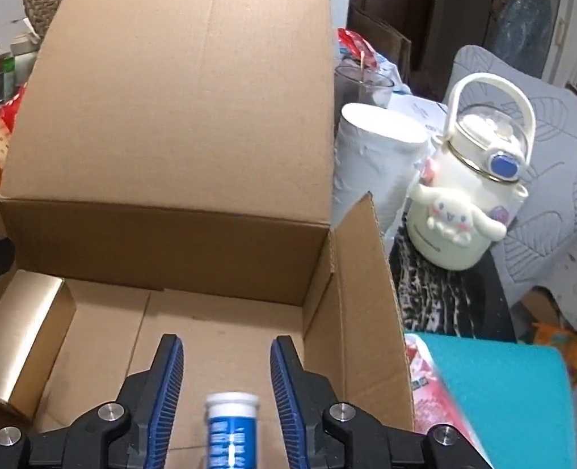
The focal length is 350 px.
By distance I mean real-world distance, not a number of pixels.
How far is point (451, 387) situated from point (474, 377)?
2.6 cm

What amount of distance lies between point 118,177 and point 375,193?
20.1cm

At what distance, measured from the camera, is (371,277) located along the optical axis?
152 millimetres

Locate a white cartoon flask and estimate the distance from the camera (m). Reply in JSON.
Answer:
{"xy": [470, 200], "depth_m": 0.276}

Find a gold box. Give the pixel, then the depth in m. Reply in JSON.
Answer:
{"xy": [21, 347], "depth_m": 0.161}

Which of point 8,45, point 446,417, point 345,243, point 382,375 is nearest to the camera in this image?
point 382,375

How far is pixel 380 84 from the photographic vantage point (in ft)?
1.66

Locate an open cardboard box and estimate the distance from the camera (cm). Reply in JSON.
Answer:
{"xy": [177, 104], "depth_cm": 20.3}

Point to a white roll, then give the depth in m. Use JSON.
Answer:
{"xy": [376, 160], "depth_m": 0.273}

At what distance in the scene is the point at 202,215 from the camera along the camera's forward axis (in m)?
0.20

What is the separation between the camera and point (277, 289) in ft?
0.82

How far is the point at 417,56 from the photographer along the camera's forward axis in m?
3.13

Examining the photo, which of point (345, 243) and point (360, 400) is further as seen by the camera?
point (345, 243)

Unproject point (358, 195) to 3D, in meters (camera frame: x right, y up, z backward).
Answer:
(0.061, 0.033, -0.296)

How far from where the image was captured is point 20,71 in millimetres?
377

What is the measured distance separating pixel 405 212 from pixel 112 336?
0.33 m

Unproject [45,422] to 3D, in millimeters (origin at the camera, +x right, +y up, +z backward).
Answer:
(-154, -124, -162)

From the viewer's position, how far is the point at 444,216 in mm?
290

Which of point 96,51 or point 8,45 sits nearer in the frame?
point 96,51

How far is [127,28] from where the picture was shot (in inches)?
8.12

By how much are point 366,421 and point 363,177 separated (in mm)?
236
